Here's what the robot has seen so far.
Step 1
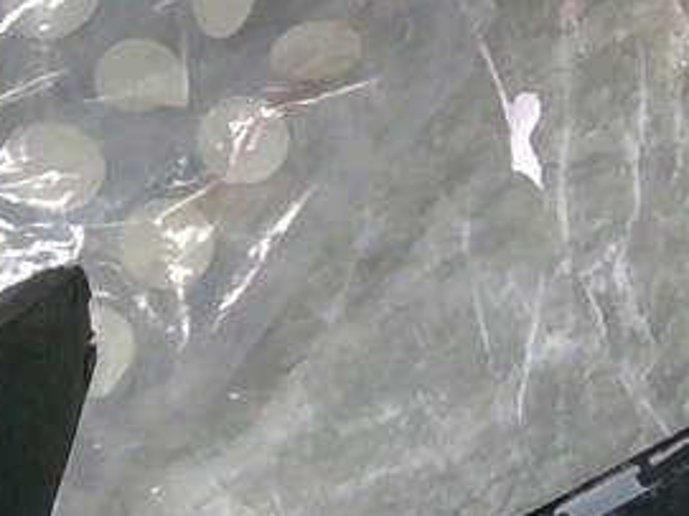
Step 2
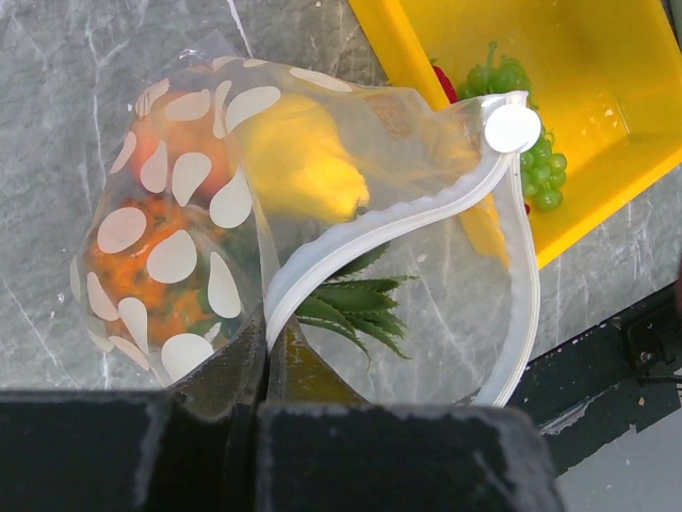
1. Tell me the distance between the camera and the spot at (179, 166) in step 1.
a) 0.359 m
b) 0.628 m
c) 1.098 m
a)
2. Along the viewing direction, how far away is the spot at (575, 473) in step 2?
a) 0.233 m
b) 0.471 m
b)
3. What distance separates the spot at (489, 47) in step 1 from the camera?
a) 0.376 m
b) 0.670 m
a)
